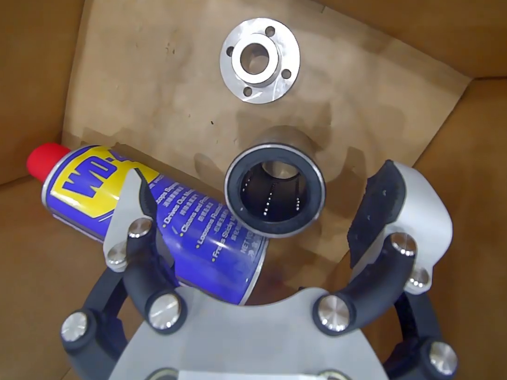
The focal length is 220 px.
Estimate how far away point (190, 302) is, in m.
0.060
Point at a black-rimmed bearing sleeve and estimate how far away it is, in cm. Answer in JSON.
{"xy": [274, 196], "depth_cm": 14.3}
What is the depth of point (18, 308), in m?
0.108
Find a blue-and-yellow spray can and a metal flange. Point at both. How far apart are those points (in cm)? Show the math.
Blue-and-yellow spray can: pixel (85, 183), depth ≈ 14.2 cm
Metal flange: pixel (260, 59), depth ≈ 15.3 cm
Gap in the image plane ≈ 14.1 cm
Depth gap = 15.3 − 14.2 = 1.1 cm
Total distance = √(gap in the image plane² + depth gap²) = √(14.1² + 1.1²) = 14.1 cm
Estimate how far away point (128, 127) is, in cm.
18.7
